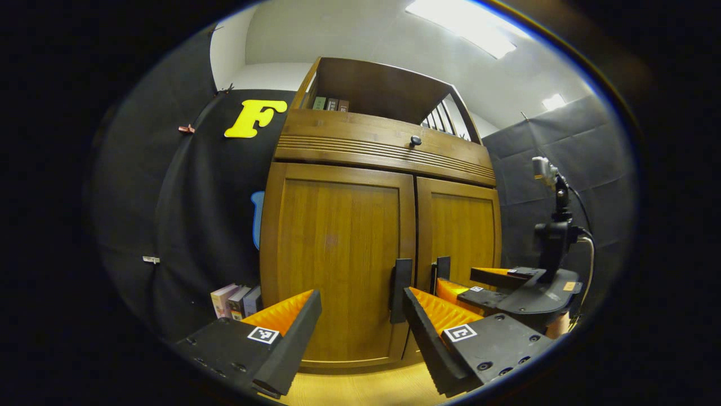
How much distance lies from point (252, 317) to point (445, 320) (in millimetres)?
118

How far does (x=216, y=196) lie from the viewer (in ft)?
1.995

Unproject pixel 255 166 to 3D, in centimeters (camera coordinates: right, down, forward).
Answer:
(-45.0, -19.1, 66.7)

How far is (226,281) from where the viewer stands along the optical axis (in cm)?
54.3

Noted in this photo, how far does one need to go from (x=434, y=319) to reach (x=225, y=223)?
0.798 meters

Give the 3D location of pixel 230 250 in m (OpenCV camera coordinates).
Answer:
(-0.536, 0.208, 0.583)

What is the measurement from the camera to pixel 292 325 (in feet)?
0.259

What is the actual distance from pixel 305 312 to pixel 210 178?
86.1cm

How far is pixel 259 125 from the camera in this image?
2.296ft

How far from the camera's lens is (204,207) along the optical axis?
58.0 centimetres

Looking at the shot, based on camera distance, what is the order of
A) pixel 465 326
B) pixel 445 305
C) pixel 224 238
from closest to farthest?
pixel 465 326
pixel 445 305
pixel 224 238

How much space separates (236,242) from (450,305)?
2.503ft

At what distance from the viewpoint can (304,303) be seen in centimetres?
11.3

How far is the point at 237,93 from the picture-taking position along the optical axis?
717mm

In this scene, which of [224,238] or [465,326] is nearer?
[465,326]

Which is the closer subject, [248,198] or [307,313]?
[307,313]

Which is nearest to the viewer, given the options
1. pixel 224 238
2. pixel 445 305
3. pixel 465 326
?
pixel 465 326

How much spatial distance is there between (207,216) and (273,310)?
777 mm

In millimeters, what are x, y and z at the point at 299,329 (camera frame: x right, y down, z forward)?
(-36, 84, 79)

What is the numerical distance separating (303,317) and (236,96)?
4.194ft

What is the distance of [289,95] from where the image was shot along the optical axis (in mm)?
761

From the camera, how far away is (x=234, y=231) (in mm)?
603
